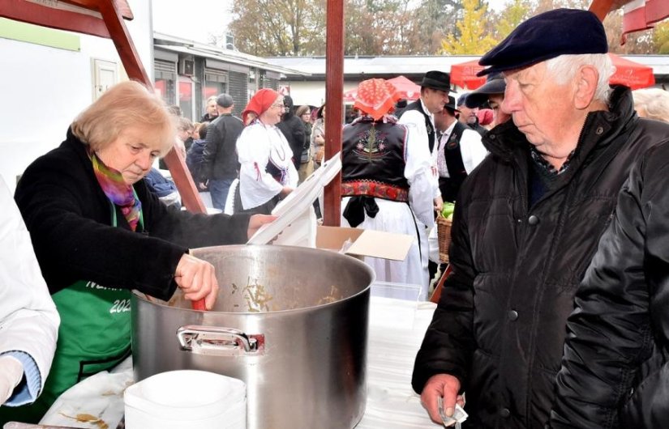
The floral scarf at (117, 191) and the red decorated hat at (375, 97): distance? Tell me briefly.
Close to 6.4 feet.
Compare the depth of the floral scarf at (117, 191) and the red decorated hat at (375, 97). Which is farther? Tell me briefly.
The red decorated hat is the farther one.
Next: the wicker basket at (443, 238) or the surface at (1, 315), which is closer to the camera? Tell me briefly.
Going with the surface at (1, 315).
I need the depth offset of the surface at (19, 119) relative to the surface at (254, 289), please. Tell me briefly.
Close to 5.3 feet.
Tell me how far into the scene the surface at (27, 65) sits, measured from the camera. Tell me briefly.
I'd say 13.4 feet.
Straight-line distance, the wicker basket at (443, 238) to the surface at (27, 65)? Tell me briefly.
I'd say 6.9 feet.
